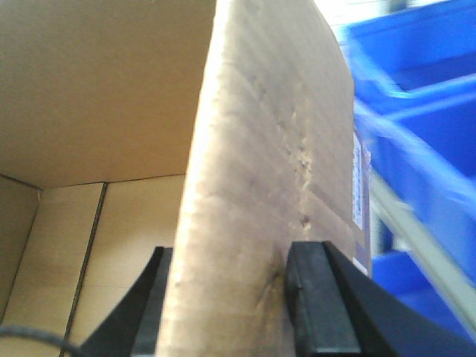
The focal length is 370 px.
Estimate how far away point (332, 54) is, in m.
0.182
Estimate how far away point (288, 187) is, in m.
0.120
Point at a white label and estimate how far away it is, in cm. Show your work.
Pixel: (358, 196)
Opposite edges: (358, 139), (358, 225)
Apparent size = 225 - 139 = 86 px
Real size ~ 5.3 cm
Depth = focal length * real size / apparent size = 370 * 5.3 / 86 = 22.8 cm
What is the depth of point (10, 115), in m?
0.324
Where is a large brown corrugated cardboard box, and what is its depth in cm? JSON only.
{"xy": [103, 77], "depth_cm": 26.4}
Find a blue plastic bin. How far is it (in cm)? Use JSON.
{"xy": [412, 57], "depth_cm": 92.5}
